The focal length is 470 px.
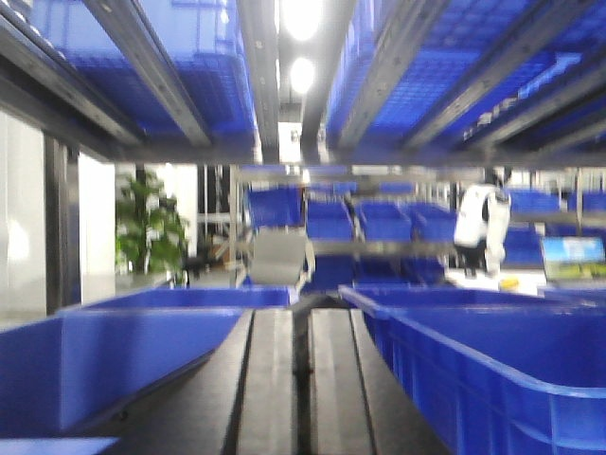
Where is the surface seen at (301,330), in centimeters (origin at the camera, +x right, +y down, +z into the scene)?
(0.2, 2.8, 10.5)

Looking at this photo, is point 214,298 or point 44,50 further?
point 214,298

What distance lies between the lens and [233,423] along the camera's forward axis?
7.6 centimetres

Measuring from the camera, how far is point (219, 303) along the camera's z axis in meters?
1.11

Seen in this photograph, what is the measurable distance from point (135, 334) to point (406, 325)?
0.38 meters

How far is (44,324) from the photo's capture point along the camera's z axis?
65.9cm

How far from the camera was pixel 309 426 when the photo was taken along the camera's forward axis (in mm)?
77

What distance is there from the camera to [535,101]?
2.848ft

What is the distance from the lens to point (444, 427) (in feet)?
1.50

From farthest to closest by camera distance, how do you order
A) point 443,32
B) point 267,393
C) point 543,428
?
1. point 443,32
2. point 543,428
3. point 267,393

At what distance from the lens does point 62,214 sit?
3.170 feet

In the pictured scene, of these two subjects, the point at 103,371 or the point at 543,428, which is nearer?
the point at 543,428

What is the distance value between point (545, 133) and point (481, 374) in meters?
0.88

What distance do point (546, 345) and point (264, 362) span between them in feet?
2.38

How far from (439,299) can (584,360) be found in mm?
456

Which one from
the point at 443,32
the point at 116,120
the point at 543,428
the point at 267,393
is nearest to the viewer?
the point at 267,393

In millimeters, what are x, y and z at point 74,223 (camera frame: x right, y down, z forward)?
(-467, 34, 1008)

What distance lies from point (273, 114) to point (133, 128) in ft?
1.05

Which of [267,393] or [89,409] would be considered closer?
[267,393]

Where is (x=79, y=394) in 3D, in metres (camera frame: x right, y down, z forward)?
(-0.296, 0.260, 0.654)

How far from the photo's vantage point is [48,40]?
684 mm

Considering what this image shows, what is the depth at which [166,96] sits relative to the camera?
783 mm

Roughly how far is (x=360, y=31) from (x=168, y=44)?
0.940 ft
